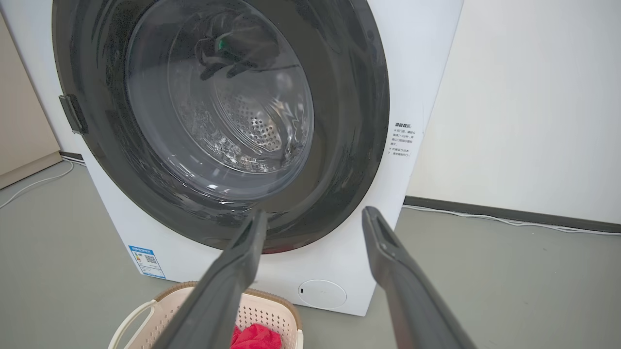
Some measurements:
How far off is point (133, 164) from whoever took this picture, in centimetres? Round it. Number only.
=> 41
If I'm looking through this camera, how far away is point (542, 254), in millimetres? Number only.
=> 731
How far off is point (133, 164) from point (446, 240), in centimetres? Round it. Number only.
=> 87
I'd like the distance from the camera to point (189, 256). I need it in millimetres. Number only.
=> 540
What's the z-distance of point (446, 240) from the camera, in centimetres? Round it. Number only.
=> 78
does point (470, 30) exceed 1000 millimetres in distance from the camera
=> No
